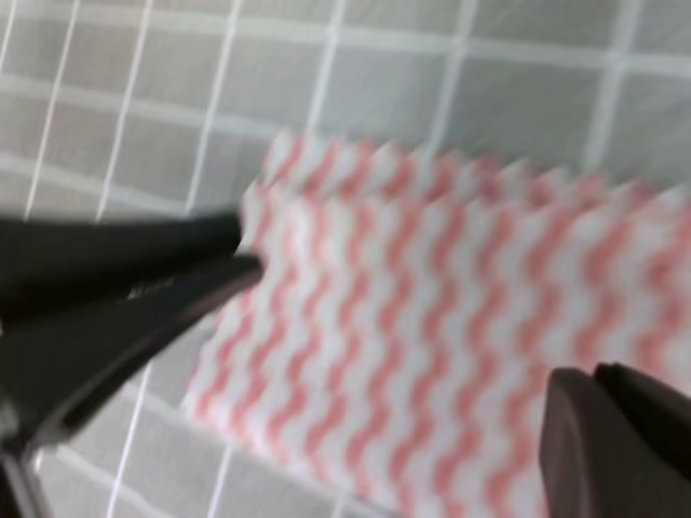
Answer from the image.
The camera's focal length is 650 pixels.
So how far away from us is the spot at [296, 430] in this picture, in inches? About 8.9 inches from the camera.
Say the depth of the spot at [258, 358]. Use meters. It's about 0.236 meters away.
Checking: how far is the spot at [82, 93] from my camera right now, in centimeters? 29.5 centimeters or so.
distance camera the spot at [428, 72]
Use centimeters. About 21.2 centimeters.
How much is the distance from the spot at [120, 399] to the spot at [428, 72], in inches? My estimate is 6.9 inches.
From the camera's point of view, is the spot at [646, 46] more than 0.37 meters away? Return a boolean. False
